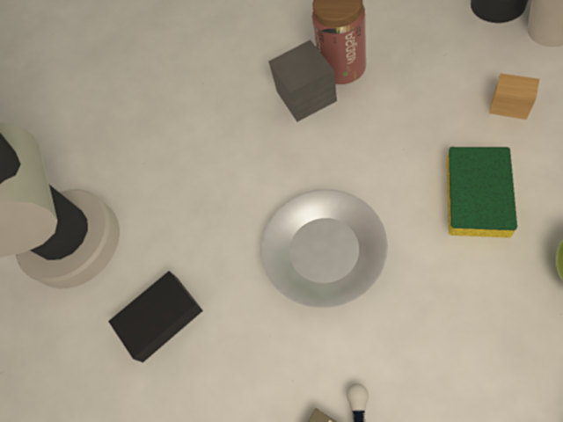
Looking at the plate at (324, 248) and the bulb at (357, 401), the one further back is the plate.
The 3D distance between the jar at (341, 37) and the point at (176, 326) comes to 15.8 in.
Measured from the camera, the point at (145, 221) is 25.6 in away.
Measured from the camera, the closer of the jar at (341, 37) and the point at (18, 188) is the point at (18, 188).
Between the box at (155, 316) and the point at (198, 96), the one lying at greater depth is the point at (198, 96).
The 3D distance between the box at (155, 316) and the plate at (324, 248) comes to 8.3 in.
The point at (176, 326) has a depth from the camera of 22.1 in.
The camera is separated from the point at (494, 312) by 20.7 in.
